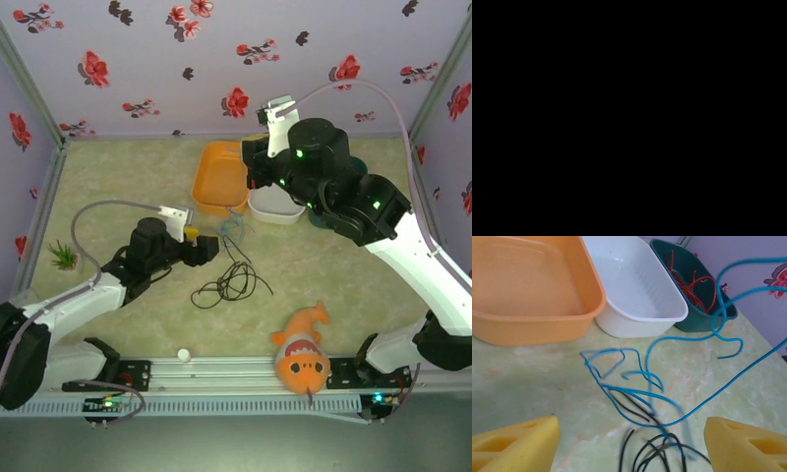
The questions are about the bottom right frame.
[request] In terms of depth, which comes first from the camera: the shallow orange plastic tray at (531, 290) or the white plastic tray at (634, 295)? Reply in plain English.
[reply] The nearer one is the shallow orange plastic tray.
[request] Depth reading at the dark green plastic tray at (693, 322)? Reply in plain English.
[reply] 14.7 inches or so.
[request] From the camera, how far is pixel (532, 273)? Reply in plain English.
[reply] I'd estimate 12.0 inches.
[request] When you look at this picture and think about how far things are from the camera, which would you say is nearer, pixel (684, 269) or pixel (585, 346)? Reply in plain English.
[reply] Pixel (585, 346) is closer.
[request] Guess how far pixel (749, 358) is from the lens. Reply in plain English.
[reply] 18.5 inches or so.
